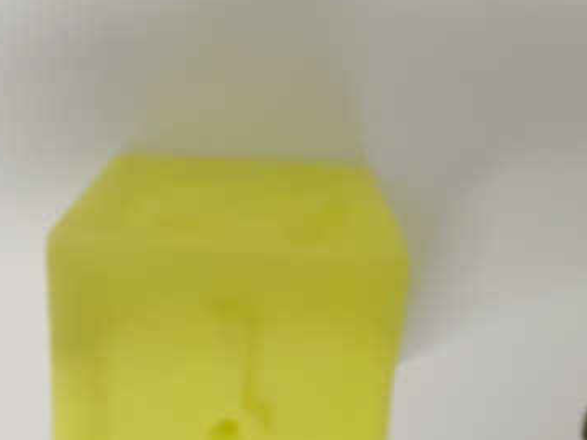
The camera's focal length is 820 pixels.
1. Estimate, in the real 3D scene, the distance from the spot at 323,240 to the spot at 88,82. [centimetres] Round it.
7 centimetres
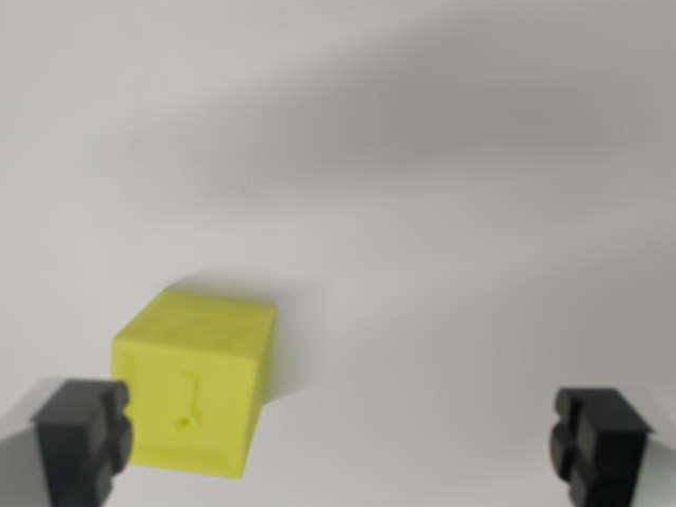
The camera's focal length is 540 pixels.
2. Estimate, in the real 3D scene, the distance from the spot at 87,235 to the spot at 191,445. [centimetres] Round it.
10 centimetres
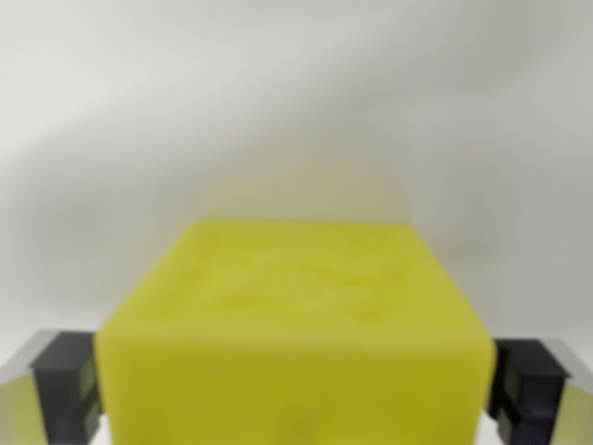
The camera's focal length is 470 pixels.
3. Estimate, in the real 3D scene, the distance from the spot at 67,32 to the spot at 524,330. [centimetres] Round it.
13 centimetres
